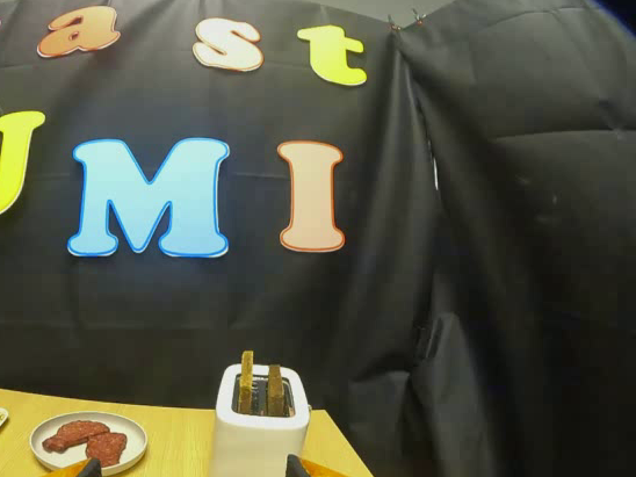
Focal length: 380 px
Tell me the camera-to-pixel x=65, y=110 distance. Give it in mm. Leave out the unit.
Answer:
703
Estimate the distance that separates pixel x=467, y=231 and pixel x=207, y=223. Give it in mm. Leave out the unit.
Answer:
618
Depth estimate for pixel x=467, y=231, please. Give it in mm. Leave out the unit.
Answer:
866
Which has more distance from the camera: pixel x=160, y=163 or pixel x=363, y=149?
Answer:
pixel x=363, y=149
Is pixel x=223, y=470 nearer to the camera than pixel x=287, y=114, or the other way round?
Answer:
pixel x=223, y=470
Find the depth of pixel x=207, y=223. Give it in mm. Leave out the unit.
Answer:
795
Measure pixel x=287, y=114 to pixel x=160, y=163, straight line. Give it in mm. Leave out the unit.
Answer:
354
